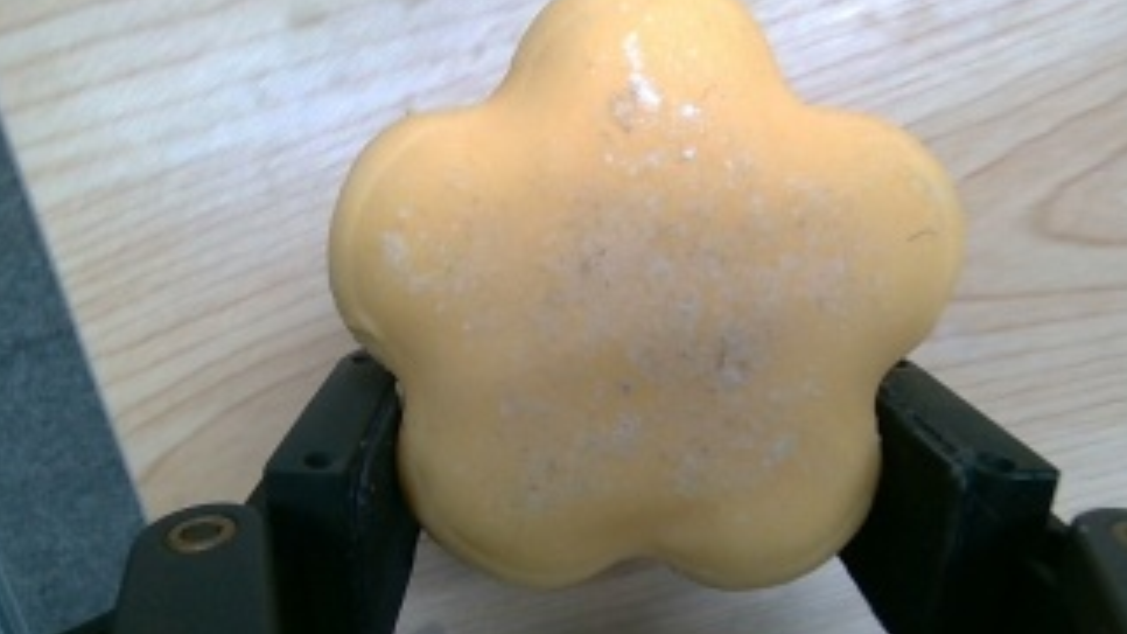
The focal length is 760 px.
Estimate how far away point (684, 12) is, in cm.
7.1
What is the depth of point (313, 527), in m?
0.073
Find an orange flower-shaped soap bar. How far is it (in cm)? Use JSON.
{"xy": [649, 281], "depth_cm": 7.2}
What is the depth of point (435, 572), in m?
0.122
